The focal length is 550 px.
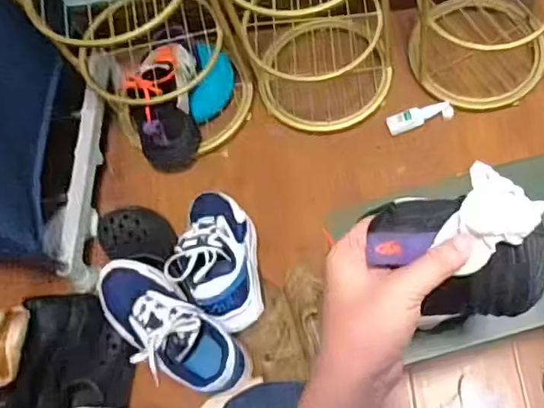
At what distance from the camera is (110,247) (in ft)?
3.212

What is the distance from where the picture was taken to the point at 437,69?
1000 mm

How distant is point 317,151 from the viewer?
0.998 metres

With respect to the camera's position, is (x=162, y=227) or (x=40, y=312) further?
(x=162, y=227)

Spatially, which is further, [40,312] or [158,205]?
[158,205]

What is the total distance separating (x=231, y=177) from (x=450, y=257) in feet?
2.293

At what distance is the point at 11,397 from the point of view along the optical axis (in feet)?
2.800

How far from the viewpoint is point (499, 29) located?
0.873m

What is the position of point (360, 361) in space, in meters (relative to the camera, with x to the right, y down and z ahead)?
(0.057, 0.101, 0.353)

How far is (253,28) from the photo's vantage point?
933 millimetres

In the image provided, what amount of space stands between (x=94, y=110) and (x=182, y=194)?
0.215 metres

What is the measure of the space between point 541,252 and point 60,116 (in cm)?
84.5

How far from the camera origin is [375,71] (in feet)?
3.324

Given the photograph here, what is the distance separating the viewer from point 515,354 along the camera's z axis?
0.801 metres

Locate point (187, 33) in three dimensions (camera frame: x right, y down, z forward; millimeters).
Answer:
(-139, -292, 981)

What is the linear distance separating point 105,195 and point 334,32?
0.490 metres

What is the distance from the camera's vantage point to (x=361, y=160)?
3.176 feet

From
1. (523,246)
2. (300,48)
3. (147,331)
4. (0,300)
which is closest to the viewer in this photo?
(523,246)

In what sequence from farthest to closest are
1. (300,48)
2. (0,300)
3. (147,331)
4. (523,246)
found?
(0,300) > (300,48) > (147,331) > (523,246)

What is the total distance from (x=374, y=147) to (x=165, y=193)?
377mm

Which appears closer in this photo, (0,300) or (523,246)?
(523,246)

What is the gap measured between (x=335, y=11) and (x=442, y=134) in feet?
0.938

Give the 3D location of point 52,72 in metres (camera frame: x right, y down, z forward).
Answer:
(-0.331, -0.207, 0.936)
